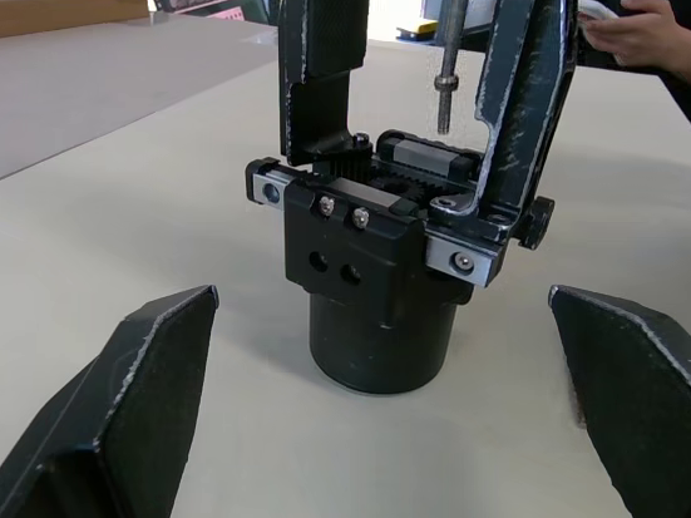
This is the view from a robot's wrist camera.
Quick one: the surface at (x=291, y=354) nearer the lens than the surface at (x=306, y=497)? no
How far would I have to move to get from the surface at (x=306, y=497) to the surface at (x=485, y=92) in a straight line? Round it. 11cm
am i right that the surface at (x=425, y=388) is further from camera than the surface at (x=485, y=92) yes
Can you see whether the surface at (x=146, y=121) or the surface at (x=339, y=253) is farther from the camera? the surface at (x=146, y=121)
